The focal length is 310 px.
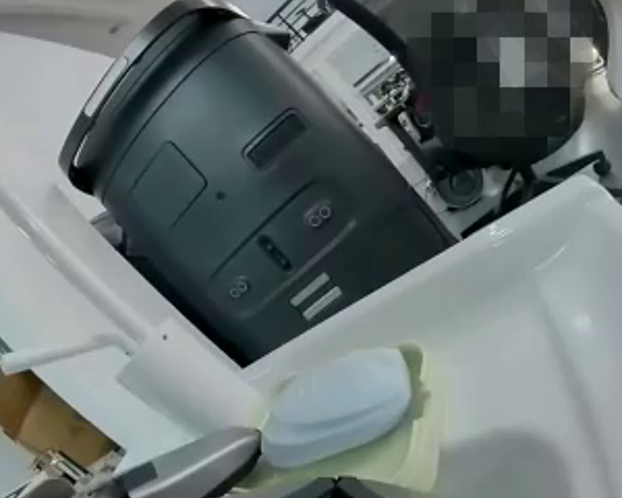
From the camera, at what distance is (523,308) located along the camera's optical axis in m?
0.120

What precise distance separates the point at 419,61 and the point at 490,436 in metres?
0.866

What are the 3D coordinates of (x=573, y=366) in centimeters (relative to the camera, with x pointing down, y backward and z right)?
(3.5, -8.1, 9.0)

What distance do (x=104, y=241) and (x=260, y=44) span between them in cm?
49.6

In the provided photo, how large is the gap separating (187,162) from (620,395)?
672 millimetres

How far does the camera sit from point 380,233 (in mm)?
604

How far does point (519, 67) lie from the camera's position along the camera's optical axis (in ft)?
2.118

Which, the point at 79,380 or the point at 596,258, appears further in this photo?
the point at 79,380

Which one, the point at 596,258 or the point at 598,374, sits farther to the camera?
the point at 596,258

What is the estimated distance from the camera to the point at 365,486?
0.261 ft

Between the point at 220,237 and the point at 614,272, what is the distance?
0.621 meters

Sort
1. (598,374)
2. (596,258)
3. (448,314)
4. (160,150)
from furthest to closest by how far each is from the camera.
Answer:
1. (160,150)
2. (448,314)
3. (596,258)
4. (598,374)

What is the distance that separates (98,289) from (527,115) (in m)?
0.895

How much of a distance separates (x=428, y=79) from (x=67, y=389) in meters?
1.066

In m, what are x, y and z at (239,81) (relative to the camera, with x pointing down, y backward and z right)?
(-0.312, -0.576, -0.133)

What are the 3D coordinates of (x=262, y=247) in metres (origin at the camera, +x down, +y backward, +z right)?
(-0.003, -0.628, -0.096)

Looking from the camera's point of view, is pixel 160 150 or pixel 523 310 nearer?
pixel 523 310

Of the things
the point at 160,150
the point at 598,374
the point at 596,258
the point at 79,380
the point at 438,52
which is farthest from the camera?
the point at 438,52

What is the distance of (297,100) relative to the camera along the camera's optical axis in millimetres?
582

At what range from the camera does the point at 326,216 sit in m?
0.604

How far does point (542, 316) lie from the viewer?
108 millimetres

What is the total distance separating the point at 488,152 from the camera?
0.746 meters

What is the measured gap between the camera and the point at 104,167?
636mm
